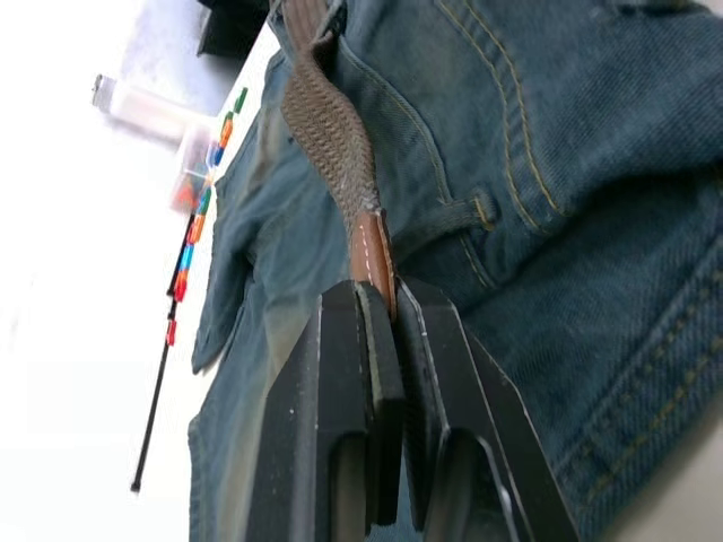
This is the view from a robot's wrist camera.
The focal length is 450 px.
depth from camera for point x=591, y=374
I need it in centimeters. Around 9.6 centimetres.
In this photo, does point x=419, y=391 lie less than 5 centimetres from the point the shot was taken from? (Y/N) N
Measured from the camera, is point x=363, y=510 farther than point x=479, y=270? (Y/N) N
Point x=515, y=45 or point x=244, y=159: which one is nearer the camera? It's point x=515, y=45.
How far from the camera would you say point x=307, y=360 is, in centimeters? About 6.6 centimetres from the camera.
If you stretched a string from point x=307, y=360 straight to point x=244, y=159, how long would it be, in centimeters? Estimated: 51.1 centimetres.
